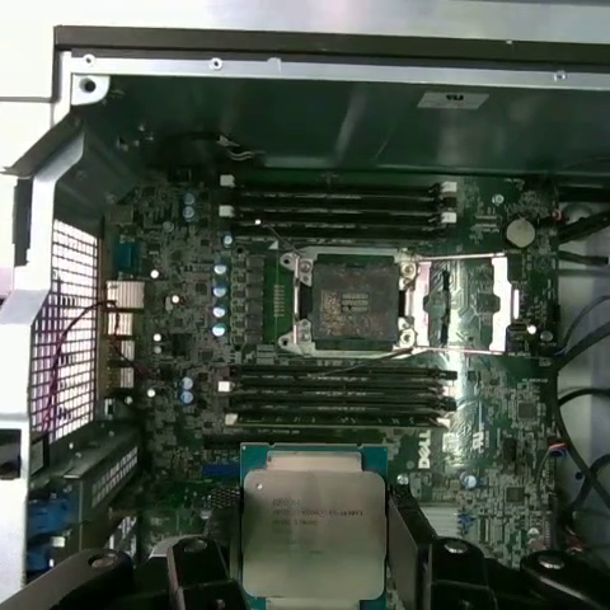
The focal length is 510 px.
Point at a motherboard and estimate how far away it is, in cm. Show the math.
Pixel: (324, 308)
Endpoints: (119, 358), (548, 371)
Span in the image = sqrt((548 - 119)^2 + (371 - 358)^2) = 429 px
Real span: about 29.2 cm
Depth = focal length * real span / span in the image = 510 * 29.2 / 429 = 34.7 cm
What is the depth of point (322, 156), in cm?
32.7
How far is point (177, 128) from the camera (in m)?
0.280
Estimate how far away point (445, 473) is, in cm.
34.6
